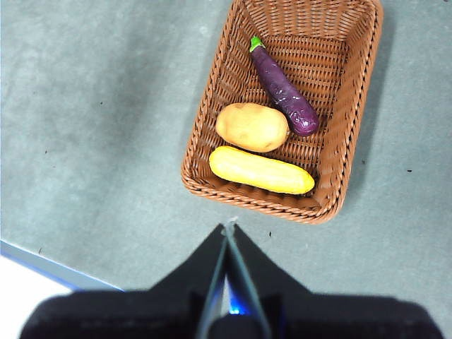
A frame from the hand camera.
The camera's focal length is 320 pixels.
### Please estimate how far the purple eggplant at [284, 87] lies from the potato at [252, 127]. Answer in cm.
6.9

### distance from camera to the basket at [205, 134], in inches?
15.8

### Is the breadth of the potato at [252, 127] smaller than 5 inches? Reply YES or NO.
YES

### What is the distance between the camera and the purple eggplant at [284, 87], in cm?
39.6

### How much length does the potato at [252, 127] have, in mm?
91

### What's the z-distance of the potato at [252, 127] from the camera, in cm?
37.5

